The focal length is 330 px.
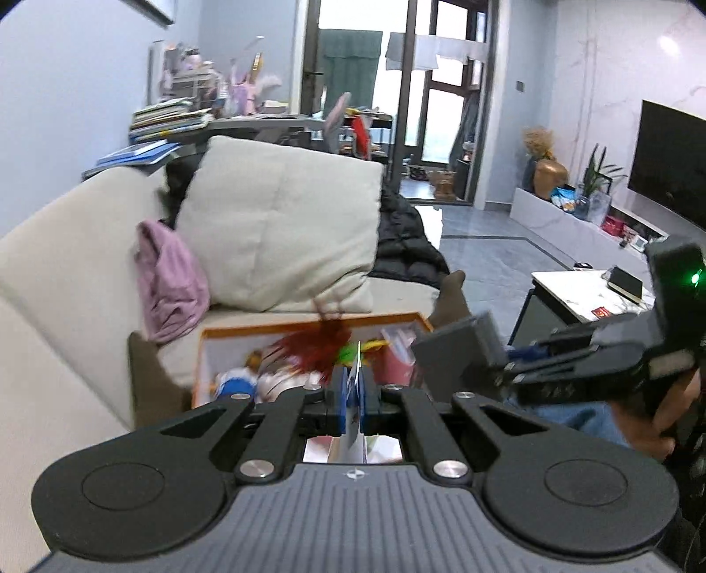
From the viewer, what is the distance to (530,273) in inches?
74.24

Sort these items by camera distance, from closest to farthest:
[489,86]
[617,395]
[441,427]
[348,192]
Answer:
[441,427], [617,395], [348,192], [489,86]

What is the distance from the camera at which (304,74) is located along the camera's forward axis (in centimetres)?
199.5

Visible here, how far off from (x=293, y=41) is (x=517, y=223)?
237.9 centimetres

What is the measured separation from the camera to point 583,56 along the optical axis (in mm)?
1710

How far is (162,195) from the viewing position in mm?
730

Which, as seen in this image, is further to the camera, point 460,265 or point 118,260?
point 460,265

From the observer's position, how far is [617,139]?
1.680 m

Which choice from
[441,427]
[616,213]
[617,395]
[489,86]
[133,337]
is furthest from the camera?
[489,86]

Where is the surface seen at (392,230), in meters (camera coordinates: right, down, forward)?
(0.092, -0.162, 0.811)

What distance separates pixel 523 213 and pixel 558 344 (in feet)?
9.430

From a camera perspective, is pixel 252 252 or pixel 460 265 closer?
pixel 252 252

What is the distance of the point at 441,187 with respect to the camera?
3.141 metres

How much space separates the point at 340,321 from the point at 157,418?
0.279 m

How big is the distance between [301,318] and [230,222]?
0.236 meters

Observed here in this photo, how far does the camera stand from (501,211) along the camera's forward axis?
9.567 feet

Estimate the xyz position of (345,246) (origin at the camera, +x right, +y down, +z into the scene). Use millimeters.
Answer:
(-19, -97, 649)

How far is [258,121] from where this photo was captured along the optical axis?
3.566 ft

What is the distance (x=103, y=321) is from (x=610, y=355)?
585 mm

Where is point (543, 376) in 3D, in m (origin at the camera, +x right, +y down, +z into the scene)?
(0.110, 0.048, 0.167)

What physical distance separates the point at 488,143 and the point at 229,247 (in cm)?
279.7

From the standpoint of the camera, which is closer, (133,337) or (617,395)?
(617,395)

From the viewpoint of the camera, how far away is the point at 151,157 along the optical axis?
2.285ft
